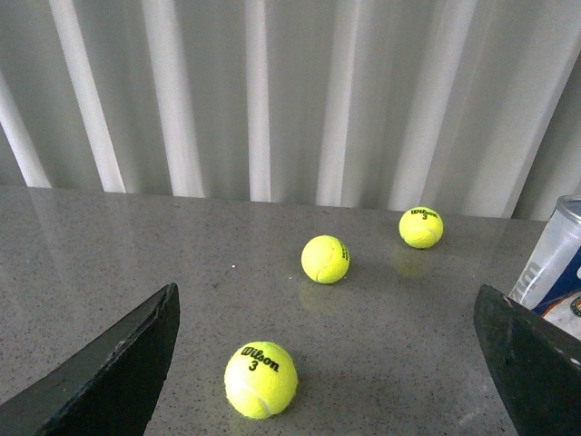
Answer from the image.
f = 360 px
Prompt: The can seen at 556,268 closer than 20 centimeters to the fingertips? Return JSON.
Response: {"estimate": false}

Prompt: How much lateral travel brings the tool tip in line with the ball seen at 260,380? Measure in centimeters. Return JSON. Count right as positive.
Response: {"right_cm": -3.4}

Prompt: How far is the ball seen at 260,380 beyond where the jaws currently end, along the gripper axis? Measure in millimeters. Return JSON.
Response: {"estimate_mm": 127}

